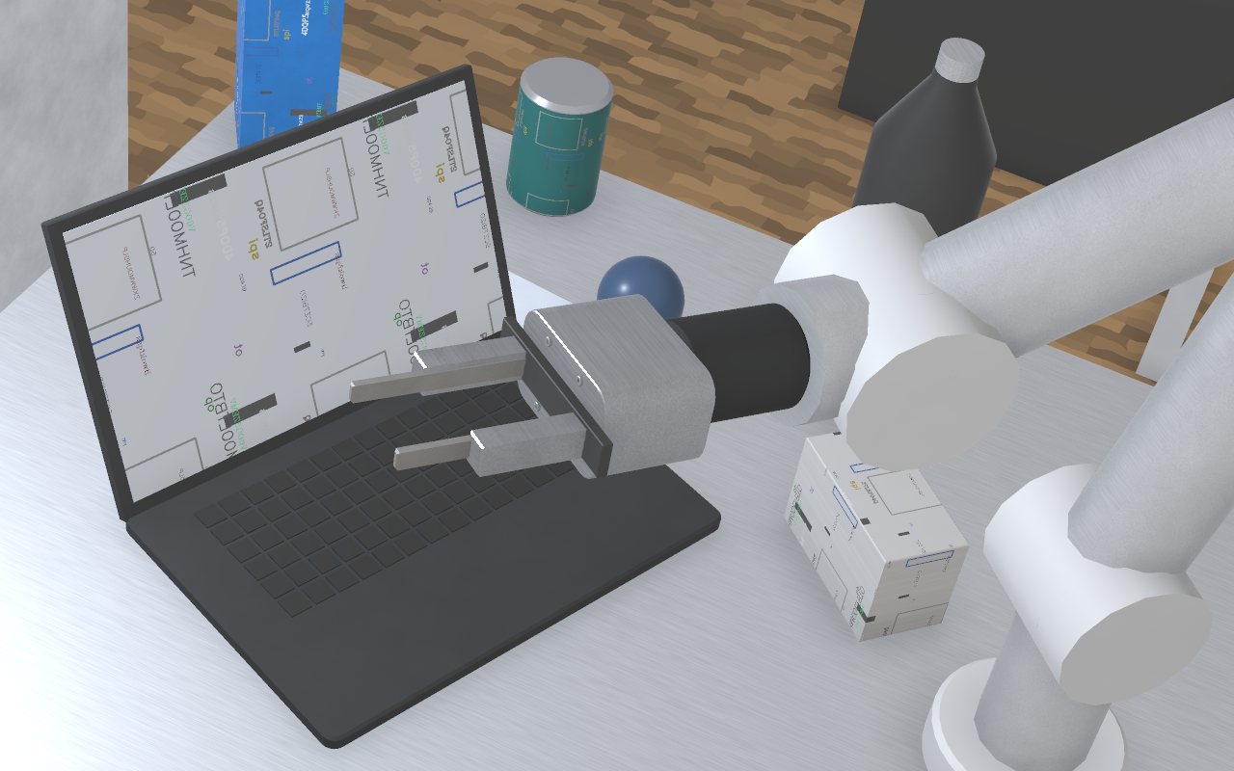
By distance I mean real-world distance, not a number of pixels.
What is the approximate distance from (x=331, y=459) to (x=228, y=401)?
8.4 centimetres

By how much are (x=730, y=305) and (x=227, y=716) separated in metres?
0.562

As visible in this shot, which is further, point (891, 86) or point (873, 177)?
point (891, 86)

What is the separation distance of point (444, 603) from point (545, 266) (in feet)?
1.246

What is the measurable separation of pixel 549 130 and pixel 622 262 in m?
0.138

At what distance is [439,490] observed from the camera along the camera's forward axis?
4.996 ft

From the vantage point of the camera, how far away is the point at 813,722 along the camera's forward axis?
143.7 cm

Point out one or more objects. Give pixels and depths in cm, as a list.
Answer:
- box (874, 539): 145.5 cm

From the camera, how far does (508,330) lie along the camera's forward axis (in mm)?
1110

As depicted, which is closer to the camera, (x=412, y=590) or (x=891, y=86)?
(x=412, y=590)

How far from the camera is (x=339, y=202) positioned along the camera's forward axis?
1519 mm

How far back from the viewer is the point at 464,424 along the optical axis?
5.159ft

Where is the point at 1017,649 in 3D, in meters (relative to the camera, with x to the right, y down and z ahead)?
(0.243, 0.160, 1.340)

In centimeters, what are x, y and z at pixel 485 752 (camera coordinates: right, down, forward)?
(-8.2, 22.9, 138.0)

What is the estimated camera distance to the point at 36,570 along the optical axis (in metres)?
1.435

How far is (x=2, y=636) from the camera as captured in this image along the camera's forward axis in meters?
1.391

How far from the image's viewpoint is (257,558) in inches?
57.13

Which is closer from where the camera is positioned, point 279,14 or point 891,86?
point 279,14
